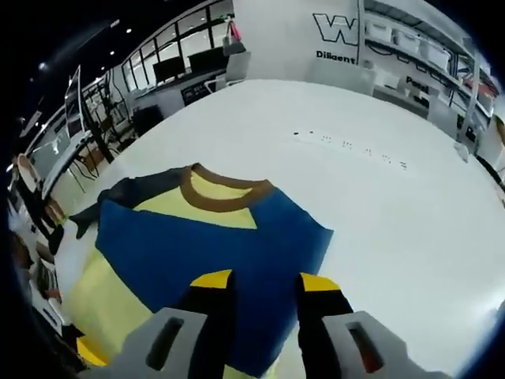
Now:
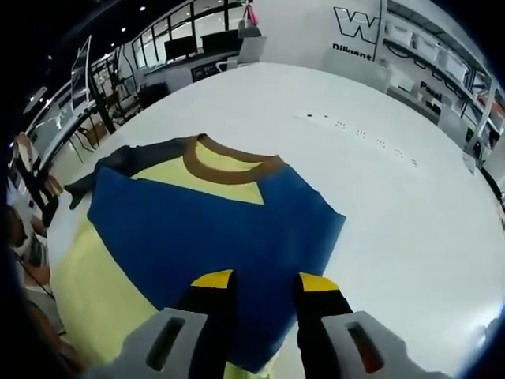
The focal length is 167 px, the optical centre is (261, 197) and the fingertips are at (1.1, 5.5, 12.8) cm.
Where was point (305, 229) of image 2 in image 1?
[295, 247]
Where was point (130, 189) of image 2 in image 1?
[133, 221]
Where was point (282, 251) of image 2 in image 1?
[275, 269]
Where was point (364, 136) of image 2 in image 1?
[350, 147]
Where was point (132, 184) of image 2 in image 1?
[134, 216]
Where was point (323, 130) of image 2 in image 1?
[310, 147]
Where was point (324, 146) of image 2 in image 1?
[311, 164]
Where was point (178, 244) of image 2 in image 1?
[183, 269]
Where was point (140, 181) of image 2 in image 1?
[142, 213]
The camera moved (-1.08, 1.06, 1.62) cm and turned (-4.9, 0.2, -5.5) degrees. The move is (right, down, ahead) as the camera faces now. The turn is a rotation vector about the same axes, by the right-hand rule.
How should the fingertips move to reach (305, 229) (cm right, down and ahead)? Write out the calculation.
Match in image 1: (295, 247)
Lens distortion: small
Corrected for the turn = (295, 247) rotated by (4.9, -0.2, 5.5) degrees = (289, 235)
Parallax in x = 289 - 305 = -16 px
Pixels from centre = 289 - 261 = 28 px
Depth = (focal length * move right - pixels from centre * move ahead) / parallax = (167 * (-1.08) - 28 * 1.62) / (-16) = (-180.36 - 45.36) / (-16) = -225.72 / (-16) = 14.1 cm
Right of the camera: about 3.9 cm
Down from the camera: about 2.8 cm
From the fingertips = (right, down, depth) - fingertips = (3.9, 2.8, 14.1) - (1.1, 5.5, 12.8) = (2.8, -2.7, 1.3) cm
Between the fingers? no
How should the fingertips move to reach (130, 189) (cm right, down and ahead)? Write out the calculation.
Match in image 1: (133, 221)
Lens distortion: too large to triangulate
Depth by eye: about 16.7 cm
Right of the camera: about -17.0 cm
Down from the camera: about -1.0 cm
From the fingertips = (right, down, depth) - fingertips = (-17.0, -1.0, 16.7) - (1.1, 5.5, 12.8) = (-18.1, -6.5, 3.9) cm
Between the fingers? no
